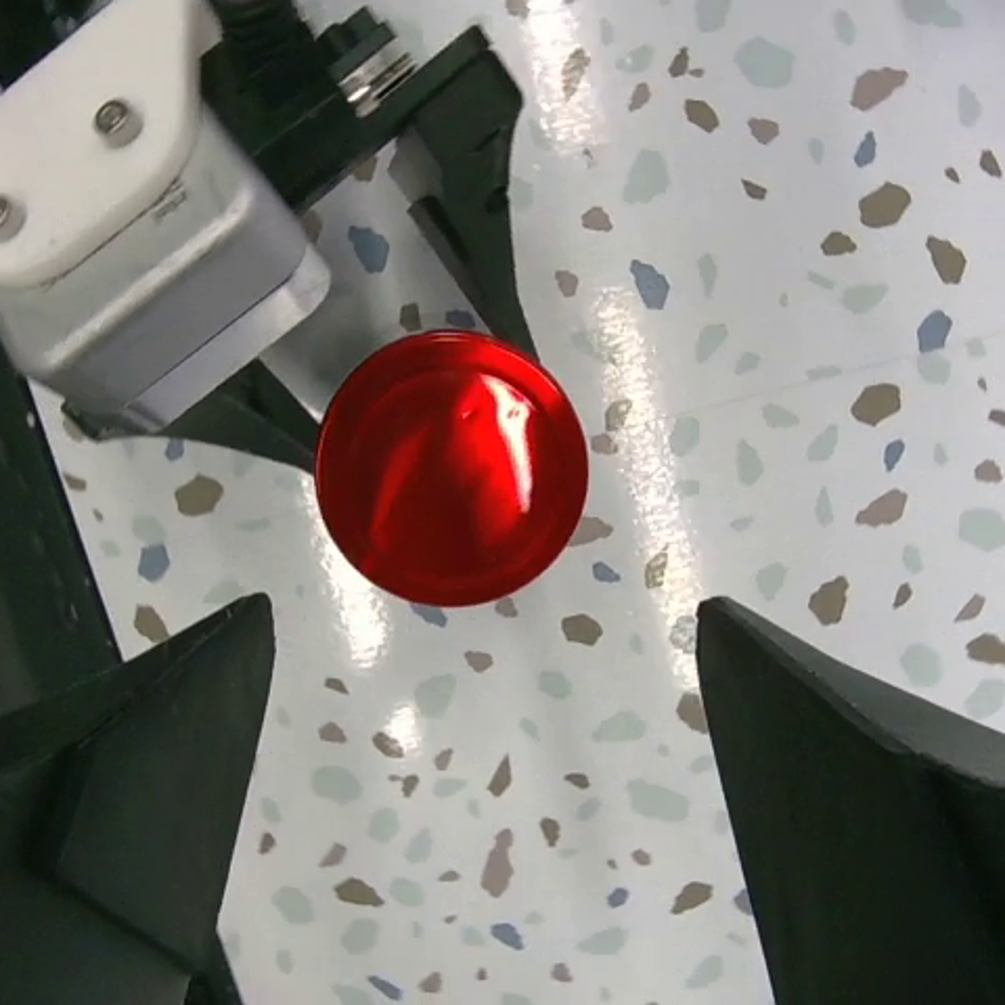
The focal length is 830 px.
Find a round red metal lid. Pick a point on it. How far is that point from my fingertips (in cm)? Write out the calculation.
Where the fingertips would meet: pixel (481, 614), depth ≈ 14.9 cm
Round red metal lid: pixel (453, 461), depth ≈ 18.5 cm
Ahead = object depth − fingertip depth = 18.5 − 14.9 = 3.6 cm
Right of the fingertips ≈ -0.7 cm
Down from the fingertips ≈ -3.0 cm
Straight-line distance = √(ahead² + right² + down²) = √(3.6² + (-0.7)² + (-3.0)²) = 4.7 cm
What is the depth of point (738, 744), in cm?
12.4
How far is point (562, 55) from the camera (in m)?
0.286
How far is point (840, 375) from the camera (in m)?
0.305
